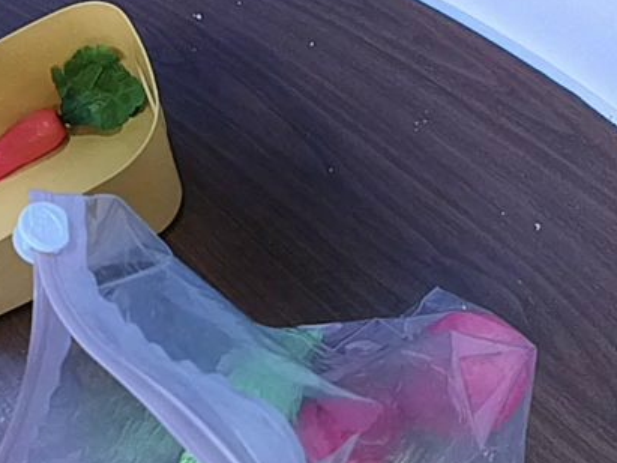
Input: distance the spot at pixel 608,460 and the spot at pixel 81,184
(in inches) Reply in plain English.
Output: The distance separating the spot at pixel 608,460 and the spot at pixel 81,184 is roughly 19.9 in.
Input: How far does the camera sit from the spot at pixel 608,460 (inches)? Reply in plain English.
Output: The spot at pixel 608,460 lies at roughly 12.4 in from the camera.
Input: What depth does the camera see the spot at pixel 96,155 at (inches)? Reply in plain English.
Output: The depth of the spot at pixel 96,155 is 17.7 in.
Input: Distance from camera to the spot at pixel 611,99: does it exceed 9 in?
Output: Yes.
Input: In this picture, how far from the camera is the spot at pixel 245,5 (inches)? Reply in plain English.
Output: The distance between the camera and the spot at pixel 245,5 comes out to 21.0 in.
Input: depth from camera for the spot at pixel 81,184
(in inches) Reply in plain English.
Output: In camera coordinates, the spot at pixel 81,184 has a depth of 17.3 in.
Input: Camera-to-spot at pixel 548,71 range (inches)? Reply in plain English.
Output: The camera is separated from the spot at pixel 548,71 by 18.6 in.
